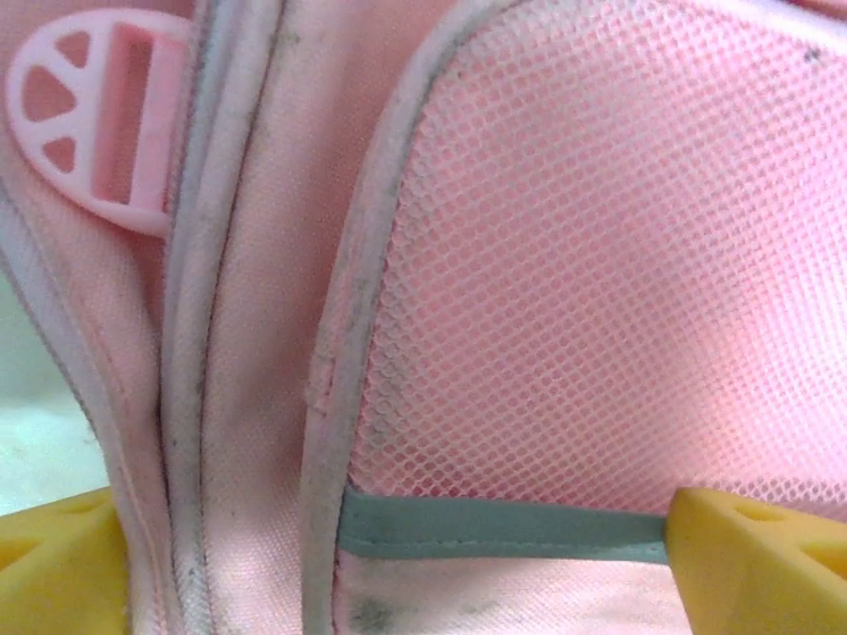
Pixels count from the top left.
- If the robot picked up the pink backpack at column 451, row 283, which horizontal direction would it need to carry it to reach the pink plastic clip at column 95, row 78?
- left
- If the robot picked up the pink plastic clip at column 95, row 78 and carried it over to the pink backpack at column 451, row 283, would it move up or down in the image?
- down
